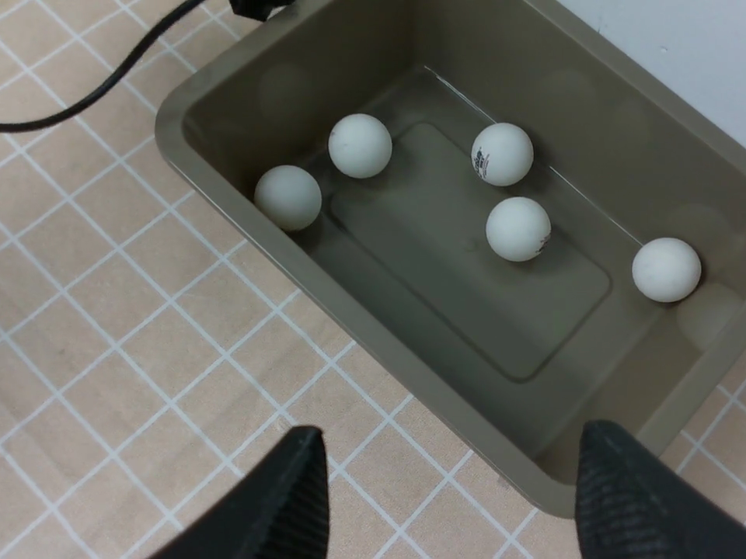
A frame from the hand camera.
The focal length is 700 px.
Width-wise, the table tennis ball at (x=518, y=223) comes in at 39 mm.
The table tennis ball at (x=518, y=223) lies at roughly 428 mm from the camera.
